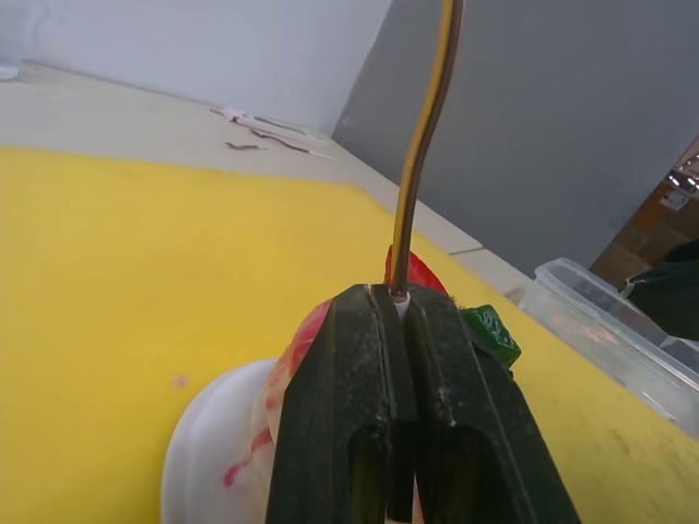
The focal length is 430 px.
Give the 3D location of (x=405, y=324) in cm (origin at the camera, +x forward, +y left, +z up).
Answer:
(7.6, -1.1, -1.1)

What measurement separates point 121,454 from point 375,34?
0.825 metres

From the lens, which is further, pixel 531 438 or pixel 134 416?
pixel 134 416

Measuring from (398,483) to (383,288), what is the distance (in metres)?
0.034

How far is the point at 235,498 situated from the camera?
0.124 m

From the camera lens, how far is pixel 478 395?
0.060 m

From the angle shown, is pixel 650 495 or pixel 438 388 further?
pixel 650 495

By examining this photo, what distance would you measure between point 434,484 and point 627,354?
42.6 centimetres

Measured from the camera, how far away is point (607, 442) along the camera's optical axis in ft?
0.932

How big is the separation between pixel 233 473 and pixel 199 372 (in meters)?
0.057

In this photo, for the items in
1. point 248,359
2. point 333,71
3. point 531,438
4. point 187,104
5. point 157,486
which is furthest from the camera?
point 333,71

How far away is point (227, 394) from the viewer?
0.157 meters

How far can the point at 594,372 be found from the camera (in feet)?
1.228

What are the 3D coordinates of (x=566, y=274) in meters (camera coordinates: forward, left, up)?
(0.486, -0.253, -0.013)

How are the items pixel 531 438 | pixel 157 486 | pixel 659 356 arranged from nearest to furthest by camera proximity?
pixel 531 438 → pixel 157 486 → pixel 659 356

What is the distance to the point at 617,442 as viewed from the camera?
0.291 metres

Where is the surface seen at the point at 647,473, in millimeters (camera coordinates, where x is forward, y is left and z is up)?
(274, -197, -136)

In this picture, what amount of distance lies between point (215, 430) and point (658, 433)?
1.158ft

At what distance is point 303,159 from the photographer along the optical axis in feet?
1.949

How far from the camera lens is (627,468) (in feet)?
0.880

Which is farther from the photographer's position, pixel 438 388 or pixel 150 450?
pixel 150 450

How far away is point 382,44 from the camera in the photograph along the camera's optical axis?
0.788 m

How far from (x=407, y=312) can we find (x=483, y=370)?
17mm
